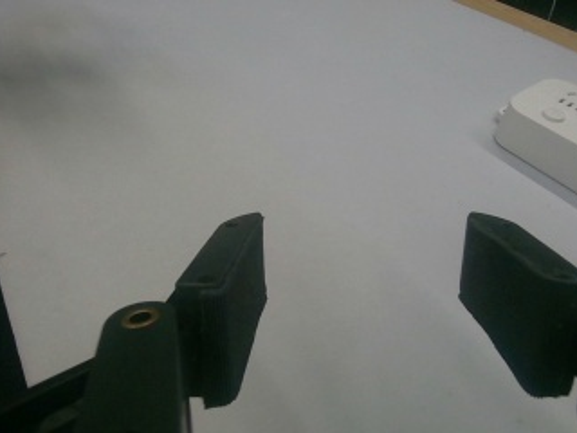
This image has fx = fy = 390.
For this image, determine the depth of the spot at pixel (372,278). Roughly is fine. 0.21 m
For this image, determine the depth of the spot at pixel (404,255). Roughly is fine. 0.22 m
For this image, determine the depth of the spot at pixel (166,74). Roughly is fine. 0.35 m
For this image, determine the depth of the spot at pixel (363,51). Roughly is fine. 0.37 m
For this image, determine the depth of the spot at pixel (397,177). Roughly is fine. 0.26 m
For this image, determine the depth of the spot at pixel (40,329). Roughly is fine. 0.19 m
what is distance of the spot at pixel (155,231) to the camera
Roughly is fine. 0.23 m
